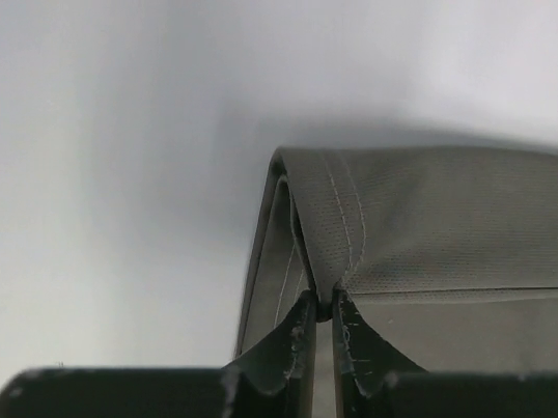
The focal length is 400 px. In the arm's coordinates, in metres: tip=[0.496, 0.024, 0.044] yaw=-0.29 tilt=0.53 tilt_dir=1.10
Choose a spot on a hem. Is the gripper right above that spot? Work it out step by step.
Hem: at (334, 222)
Going straight down, the gripper lands at: (316, 271)
Offset right in the picture ≈ 0.004 m
Offset up in the picture ≈ 0.032 m
Picture right, in the arm's axes = (cos(yaw), sin(yaw)) = (cos(-0.29), sin(-0.29)) = (0.958, -0.286)
Picture up, in the arm's axes = (-sin(yaw), cos(yaw)) = (0.286, 0.958)
Move = offset right · picture right + offset up · picture up = 0.004 · (0.958, -0.286) + 0.032 · (0.286, 0.958) = (0.013, 0.030) m
Goal = tip + move = (0.496, 0.024) + (0.013, 0.030) = (0.509, 0.054) m
Distance to move = √(0.013² + 0.030²) = 0.033 m
Lined up (within 0.02 m)? 0.033 ≥ 0.02, so no
